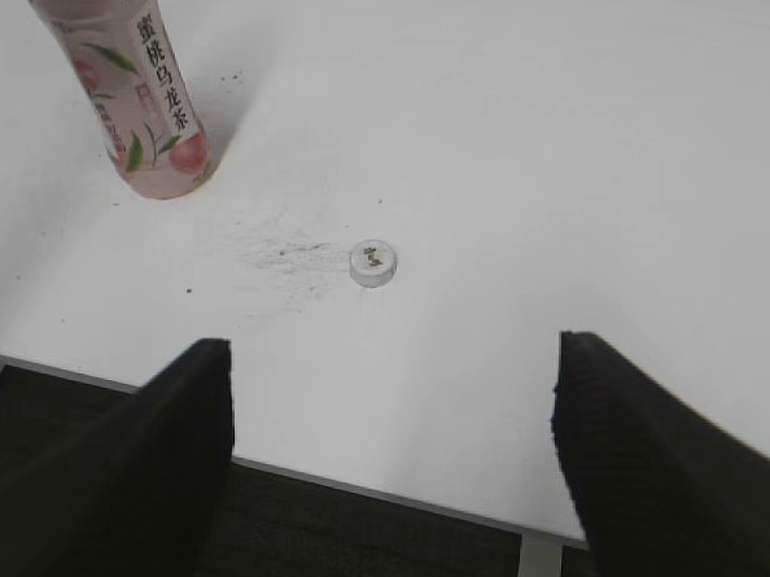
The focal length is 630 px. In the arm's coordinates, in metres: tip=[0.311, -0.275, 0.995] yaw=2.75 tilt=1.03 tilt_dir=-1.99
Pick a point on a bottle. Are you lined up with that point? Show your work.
Bottle: pixel (96, 7)
Where the gripper would land if it went straight down: (370, 568)
Gap right in the image: about -0.143 m
Gap up in the image: about 0.235 m
Image right, in the arm's axes = (cos(yaw), sin(yaw)) = (cos(2.75), sin(2.75)) = (-0.924, 0.382)
Image up, in the arm's axes = (-sin(yaw), cos(yaw)) = (-0.382, -0.924)
Move = gap right * image right + gap up * image up = -0.143 * (-0.924, 0.382) + 0.235 * (-0.382, -0.924) = (0.042, -0.272) m
Target = tip + move = (0.311, -0.275) + (0.042, -0.272) = (0.353, -0.547) m
Length of the move = sqrt(0.042^2 + (-0.272)^2) = 0.275 m
Lined up (within 0.02 m)? 0.275 >= 0.02, so no
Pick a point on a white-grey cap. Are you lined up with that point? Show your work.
White-grey cap: pixel (372, 259)
Where the gripper would land if it went straight down: (370, 568)
Gap right in the image: about -0.002 m
Gap up in the image: about 0.169 m
Image right, in the arm's axes = (cos(yaw), sin(yaw)) = (cos(2.75), sin(2.75)) = (-0.924, 0.382)
Image up, in the arm's axes = (-sin(yaw), cos(yaw)) = (-0.382, -0.924)
Move = gap right * image right + gap up * image up = -0.002 * (-0.924, 0.382) + 0.169 * (-0.382, -0.924) = (-0.063, -0.157) m
Target = tip + move = (0.311, -0.275) + (-0.063, -0.157) = (0.248, -0.432) m
Length of the move = sqrt((-0.063)^2 + (-0.157)^2) = 0.169 m
Lined up (within 0.02 m)? 0.169 >= 0.02, so no
